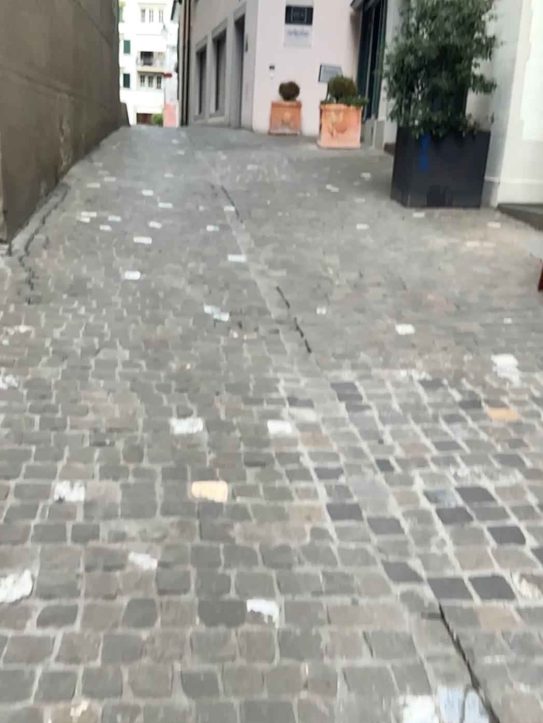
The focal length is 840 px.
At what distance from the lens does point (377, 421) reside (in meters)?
3.05

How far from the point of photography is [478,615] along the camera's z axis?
2.06 metres

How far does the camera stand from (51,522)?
7.35 ft

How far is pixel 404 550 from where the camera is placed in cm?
230

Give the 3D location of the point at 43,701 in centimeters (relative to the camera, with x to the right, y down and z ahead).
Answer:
(-46, 68, 165)

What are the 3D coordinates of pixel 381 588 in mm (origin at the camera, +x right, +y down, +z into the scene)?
(282, 581, 2125)

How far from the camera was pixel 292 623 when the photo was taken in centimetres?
196

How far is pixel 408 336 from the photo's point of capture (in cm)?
394

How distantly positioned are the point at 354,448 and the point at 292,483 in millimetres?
346

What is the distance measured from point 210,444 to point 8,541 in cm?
82

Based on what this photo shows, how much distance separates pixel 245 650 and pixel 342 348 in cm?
206

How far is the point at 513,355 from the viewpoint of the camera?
12.2 feet

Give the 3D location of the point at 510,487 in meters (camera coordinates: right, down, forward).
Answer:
(0.75, 0.40, 2.64)

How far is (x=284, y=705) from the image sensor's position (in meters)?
1.71

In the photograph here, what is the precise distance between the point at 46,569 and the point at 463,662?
3.36ft

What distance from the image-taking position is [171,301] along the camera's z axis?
4181 millimetres
